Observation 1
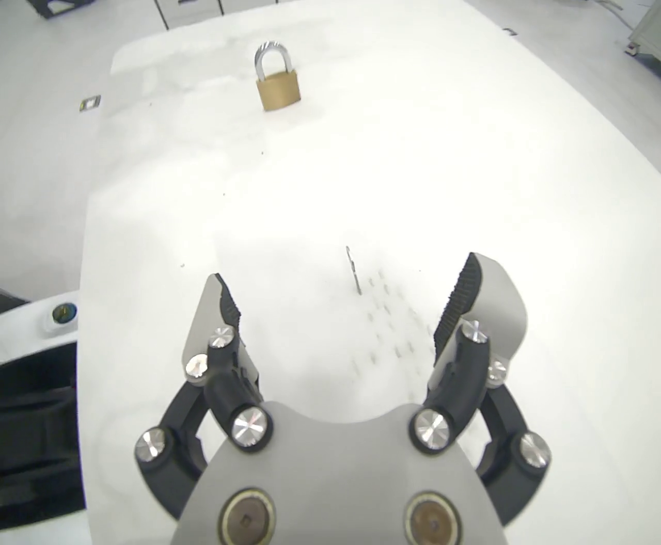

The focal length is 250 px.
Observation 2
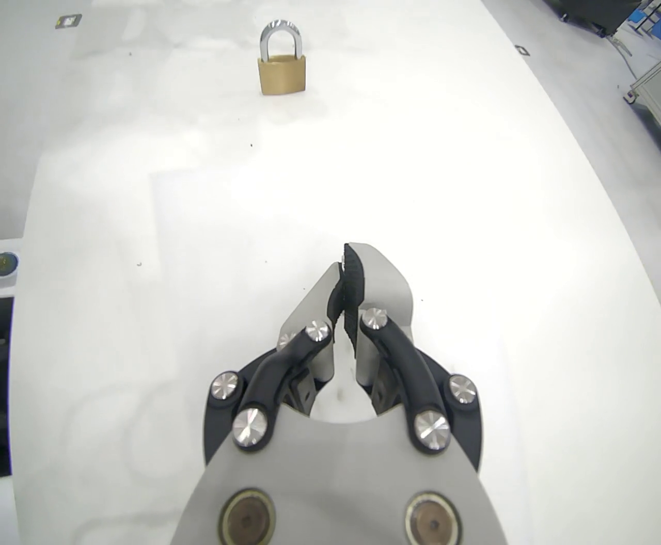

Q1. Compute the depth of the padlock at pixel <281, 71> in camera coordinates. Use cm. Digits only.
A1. 23.2

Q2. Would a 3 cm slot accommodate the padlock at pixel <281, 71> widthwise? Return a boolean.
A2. false

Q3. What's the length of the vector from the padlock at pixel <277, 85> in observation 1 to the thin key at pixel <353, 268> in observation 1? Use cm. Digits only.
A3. 22.2

